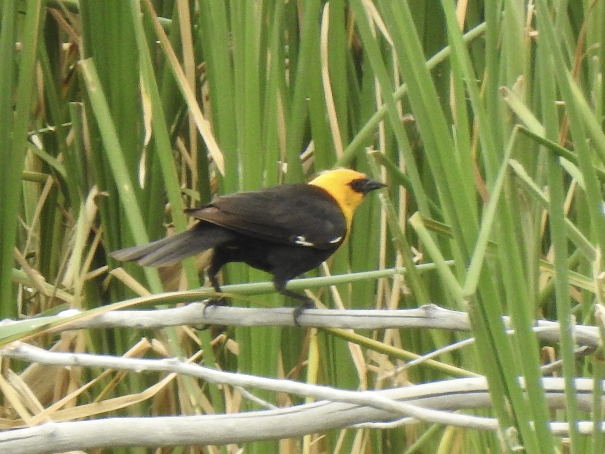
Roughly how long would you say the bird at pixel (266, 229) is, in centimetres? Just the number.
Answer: 23.5
